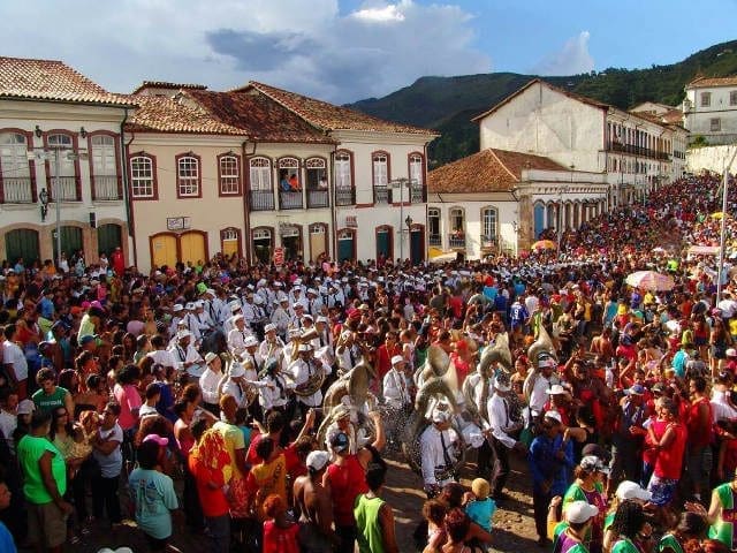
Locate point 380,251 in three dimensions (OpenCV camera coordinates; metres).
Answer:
(0.57, -1.16, 32.75)

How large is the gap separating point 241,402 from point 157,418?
5.61 feet

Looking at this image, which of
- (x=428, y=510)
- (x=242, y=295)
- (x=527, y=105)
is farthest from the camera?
(x=527, y=105)

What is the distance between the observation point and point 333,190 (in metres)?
30.4

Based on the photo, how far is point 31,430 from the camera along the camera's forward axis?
560cm

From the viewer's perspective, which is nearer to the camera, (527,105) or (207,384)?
(207,384)

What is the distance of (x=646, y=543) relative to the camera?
16.1 feet

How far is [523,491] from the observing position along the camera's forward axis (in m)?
8.50

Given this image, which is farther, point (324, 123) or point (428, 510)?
point (324, 123)

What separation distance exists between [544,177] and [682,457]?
3430cm

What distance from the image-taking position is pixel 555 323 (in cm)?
1400

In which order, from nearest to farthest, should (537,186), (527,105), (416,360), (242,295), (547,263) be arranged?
(416,360)
(242,295)
(547,263)
(537,186)
(527,105)

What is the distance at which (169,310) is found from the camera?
1270cm

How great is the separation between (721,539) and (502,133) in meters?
46.0

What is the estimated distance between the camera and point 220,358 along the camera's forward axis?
371 inches

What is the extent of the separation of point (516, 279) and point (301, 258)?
1175 cm

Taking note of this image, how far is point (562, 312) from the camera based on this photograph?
1448 cm

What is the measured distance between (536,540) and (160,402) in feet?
13.9

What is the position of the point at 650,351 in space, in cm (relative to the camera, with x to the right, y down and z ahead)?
(417, 112, 1034)

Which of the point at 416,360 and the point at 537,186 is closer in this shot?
the point at 416,360

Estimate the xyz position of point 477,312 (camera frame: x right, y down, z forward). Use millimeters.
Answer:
(2164, 721, 13883)

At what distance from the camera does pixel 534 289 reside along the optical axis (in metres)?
16.0

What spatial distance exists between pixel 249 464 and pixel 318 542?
1.04 metres
